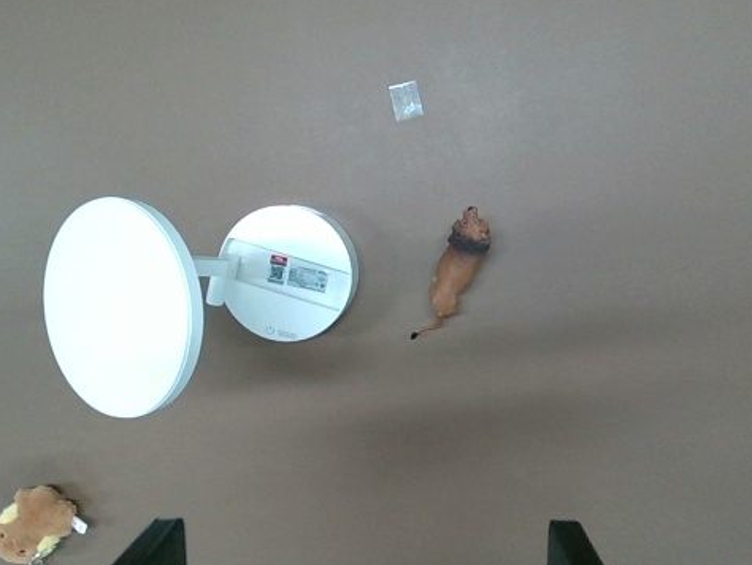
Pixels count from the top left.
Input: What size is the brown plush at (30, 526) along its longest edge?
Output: 81 mm
